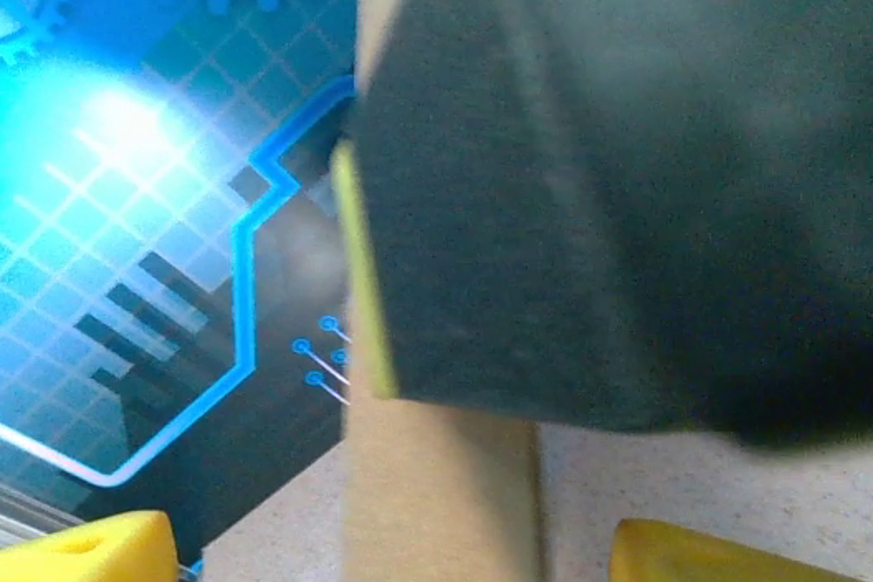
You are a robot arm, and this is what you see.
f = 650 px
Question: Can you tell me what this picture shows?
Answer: A close, slightly blurry view of dark cloth-like material with a yellow-green edge over a tan strip, beside a shiny blue and black printed surface with a grid pattern, with yellow gripper fingers at the bottom.

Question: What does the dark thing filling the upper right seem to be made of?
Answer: Some kind of fabric

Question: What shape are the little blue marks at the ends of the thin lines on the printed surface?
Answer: Small circles

Question: Could you tell me the side and height adjustment to line the gripper up with the spot at (x=442, y=562)? Measure in cm. Leave out the unit. Use signs: + is right and up.
Answer: (+0.7, -0.3)

